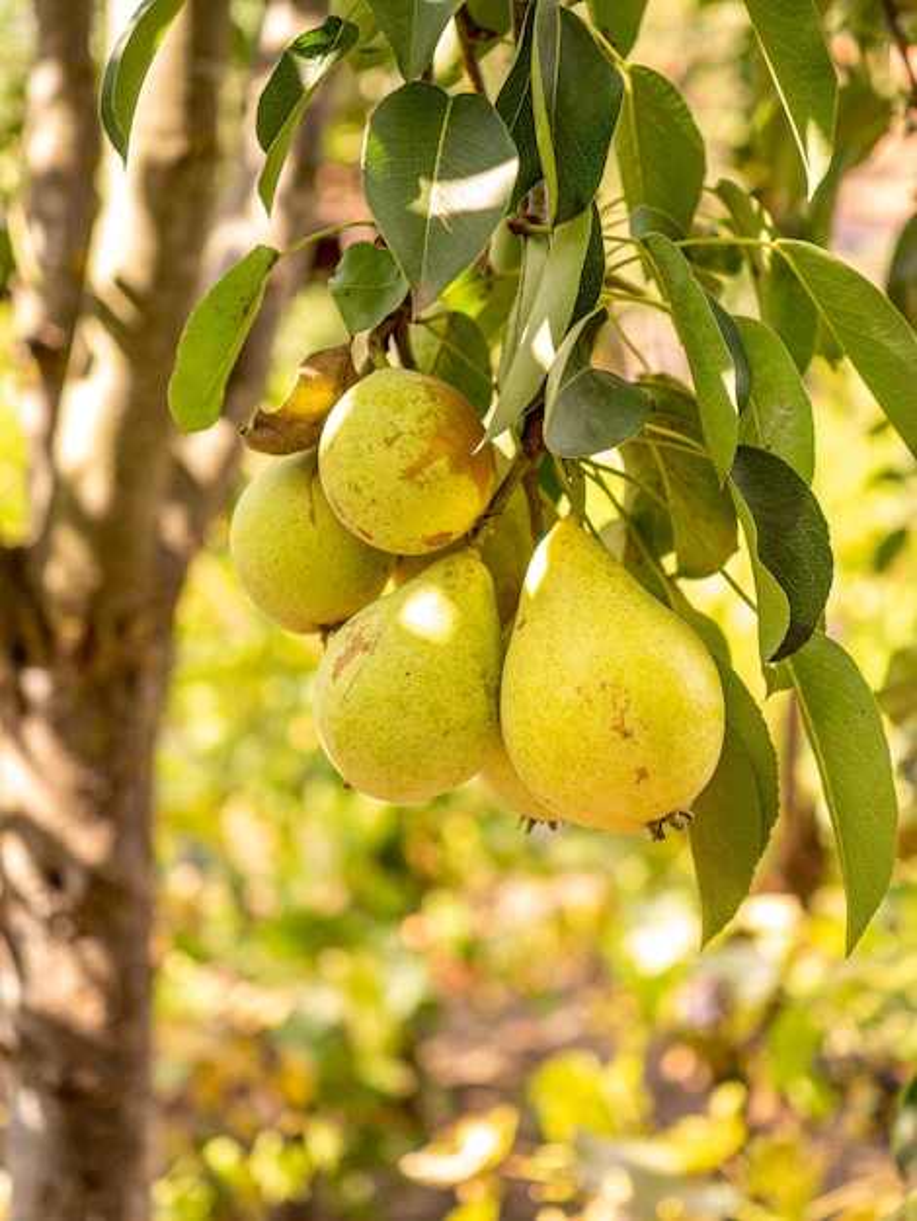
* **d(the ripe pear seen at x=607, y=693, the pear cluster seen at x=473, y=621) (cm):** 5.7
* **d(the spot at pixel x=377, y=710, the green leaf seen at x=851, y=773) (cm):** 14.5
* **d(the spot at pixel x=574, y=771, the spot at pixel x=880, y=371) (cm):** 16.2
* **the ripe pear seen at x=607, y=693 depth from viewpoint (cm):** 57.8
* **viewer distance to the pear cluster (cm):** 61.6
